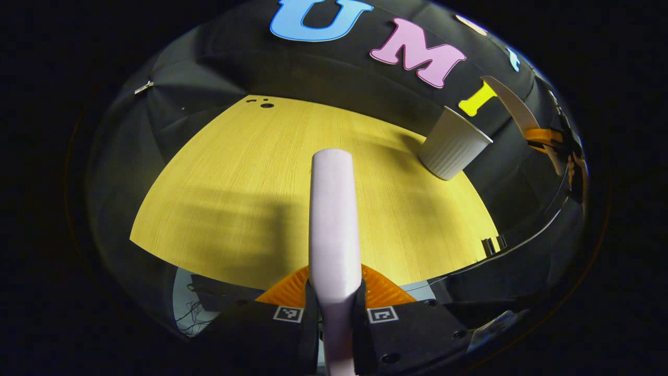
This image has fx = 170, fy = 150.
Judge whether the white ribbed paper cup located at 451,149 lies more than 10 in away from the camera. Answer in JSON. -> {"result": true}
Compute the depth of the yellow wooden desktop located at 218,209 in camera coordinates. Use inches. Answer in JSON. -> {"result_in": 9.5}
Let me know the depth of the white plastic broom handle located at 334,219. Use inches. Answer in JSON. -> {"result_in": 4.6}
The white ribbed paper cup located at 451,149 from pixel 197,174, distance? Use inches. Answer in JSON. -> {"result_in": 27.6}
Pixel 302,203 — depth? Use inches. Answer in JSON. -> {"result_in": 12.0}
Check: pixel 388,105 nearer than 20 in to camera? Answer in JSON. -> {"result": false}
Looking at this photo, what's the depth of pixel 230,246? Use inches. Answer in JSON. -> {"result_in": 8.2}
